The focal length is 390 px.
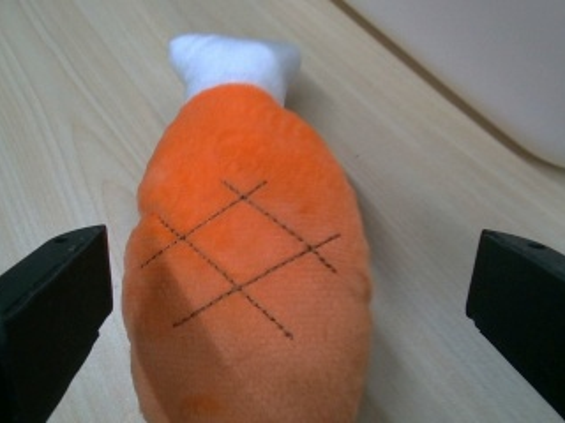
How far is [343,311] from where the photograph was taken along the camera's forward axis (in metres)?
0.097

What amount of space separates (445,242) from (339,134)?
62 millimetres

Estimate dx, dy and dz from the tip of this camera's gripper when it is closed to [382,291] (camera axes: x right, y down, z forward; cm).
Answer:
(3.7, 2.3, 3.1)

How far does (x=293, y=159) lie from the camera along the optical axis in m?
0.113

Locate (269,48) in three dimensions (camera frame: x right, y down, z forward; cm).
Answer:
(-0.5, -6.2, 14.5)

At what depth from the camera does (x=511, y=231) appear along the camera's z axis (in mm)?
151

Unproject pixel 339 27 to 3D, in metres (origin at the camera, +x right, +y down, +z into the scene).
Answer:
(0.029, -0.094, 0.198)

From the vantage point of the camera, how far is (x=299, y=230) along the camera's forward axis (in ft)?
0.338

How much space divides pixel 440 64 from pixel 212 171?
11.6 centimetres

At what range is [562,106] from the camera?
0.437 ft

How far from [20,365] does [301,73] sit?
0.168m

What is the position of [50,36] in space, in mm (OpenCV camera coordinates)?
(-134, -102, 210)

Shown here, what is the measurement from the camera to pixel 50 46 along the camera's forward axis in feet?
0.677

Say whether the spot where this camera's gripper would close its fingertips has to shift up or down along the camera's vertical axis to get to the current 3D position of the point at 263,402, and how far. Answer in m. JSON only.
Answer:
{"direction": "down", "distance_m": 0.037}

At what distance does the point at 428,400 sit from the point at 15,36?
0.276 metres

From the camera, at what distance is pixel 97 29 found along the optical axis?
0.688 feet

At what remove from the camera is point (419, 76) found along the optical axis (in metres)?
0.183

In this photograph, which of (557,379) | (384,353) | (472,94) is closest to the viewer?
(557,379)

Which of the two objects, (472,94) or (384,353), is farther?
(472,94)

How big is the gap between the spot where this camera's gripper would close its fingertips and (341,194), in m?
0.021

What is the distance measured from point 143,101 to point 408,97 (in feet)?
0.414

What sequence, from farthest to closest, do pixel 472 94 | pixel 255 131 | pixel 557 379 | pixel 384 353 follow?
1. pixel 472 94
2. pixel 384 353
3. pixel 255 131
4. pixel 557 379

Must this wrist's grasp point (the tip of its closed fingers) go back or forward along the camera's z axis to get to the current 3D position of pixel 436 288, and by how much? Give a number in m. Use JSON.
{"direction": "forward", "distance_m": 0.031}

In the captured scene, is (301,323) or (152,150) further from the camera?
(152,150)

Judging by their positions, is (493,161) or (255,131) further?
(493,161)

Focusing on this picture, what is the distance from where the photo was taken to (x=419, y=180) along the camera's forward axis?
0.528 feet

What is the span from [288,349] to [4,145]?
179 mm
